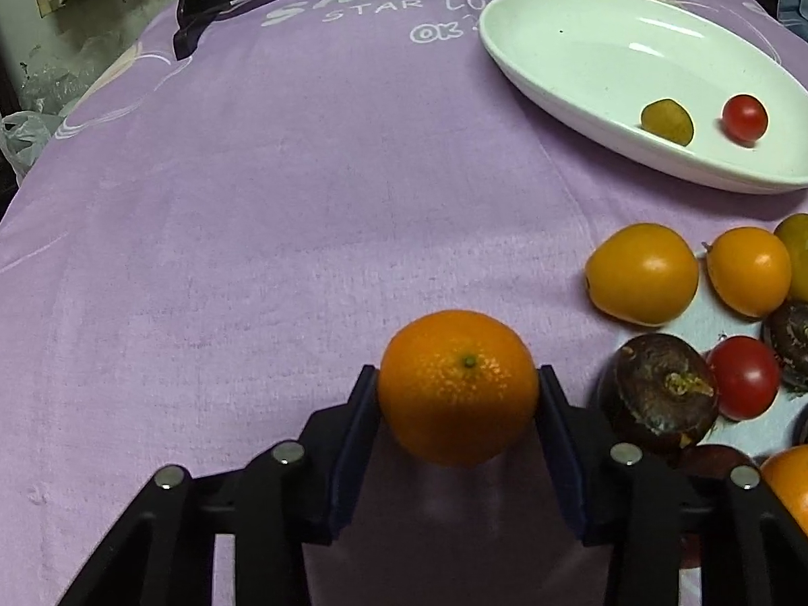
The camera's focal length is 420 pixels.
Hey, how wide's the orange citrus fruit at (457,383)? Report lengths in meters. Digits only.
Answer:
0.041
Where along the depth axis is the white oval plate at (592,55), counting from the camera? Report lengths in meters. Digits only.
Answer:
0.258
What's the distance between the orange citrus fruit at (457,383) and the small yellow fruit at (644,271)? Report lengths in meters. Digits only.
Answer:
0.073
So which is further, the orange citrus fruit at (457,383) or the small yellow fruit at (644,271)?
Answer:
small yellow fruit
